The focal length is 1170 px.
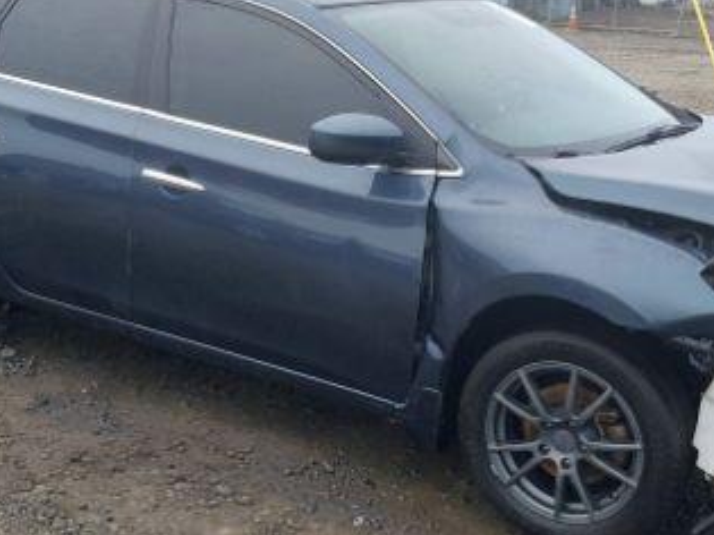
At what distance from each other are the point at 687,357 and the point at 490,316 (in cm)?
59

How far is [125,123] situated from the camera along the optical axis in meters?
4.24

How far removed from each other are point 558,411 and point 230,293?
1201 millimetres

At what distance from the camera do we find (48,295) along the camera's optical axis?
181 inches

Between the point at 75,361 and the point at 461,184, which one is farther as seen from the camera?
the point at 75,361

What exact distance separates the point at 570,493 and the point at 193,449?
4.50 feet

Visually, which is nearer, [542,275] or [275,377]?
[542,275]

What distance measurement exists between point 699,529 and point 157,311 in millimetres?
2009

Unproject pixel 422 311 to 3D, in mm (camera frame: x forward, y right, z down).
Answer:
(3615, 204, 136)

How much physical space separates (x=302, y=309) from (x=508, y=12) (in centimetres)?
173

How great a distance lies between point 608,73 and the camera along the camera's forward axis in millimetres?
4738

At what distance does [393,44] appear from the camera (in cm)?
394

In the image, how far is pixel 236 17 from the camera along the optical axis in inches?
163

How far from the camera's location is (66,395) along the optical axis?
15.1 feet

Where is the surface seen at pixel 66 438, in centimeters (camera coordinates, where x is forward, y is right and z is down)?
(424, -106, 62)

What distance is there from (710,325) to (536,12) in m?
28.4

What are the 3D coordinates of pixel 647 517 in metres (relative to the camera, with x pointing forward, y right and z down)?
(3.37, 0.84, 0.72)

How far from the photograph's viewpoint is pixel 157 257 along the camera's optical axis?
415 centimetres

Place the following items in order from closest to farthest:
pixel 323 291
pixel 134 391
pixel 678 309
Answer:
pixel 678 309
pixel 323 291
pixel 134 391

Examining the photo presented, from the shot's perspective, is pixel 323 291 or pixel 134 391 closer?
pixel 323 291

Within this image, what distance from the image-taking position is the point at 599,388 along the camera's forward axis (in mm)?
3413

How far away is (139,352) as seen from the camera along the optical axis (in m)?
5.03

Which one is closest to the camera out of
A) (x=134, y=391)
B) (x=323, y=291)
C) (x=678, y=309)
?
(x=678, y=309)
